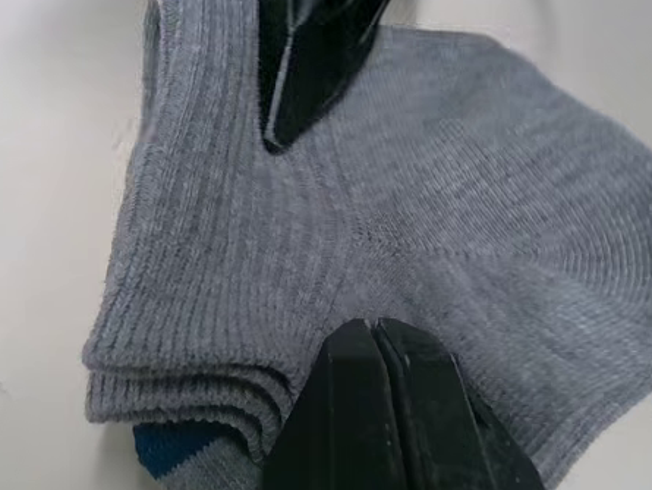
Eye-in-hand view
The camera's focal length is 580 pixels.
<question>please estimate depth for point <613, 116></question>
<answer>about 124 mm</answer>
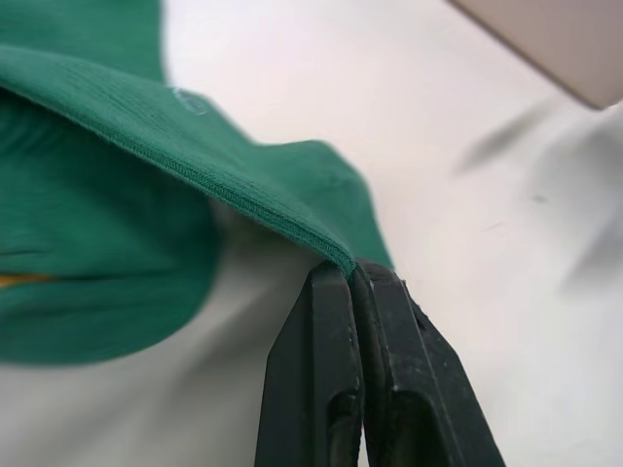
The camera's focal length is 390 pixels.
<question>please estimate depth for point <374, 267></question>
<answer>about 80 mm</answer>
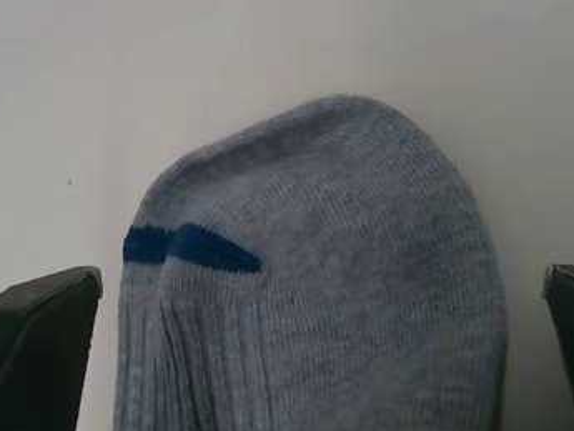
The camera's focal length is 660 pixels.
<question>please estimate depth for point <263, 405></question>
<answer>about 104 mm</answer>
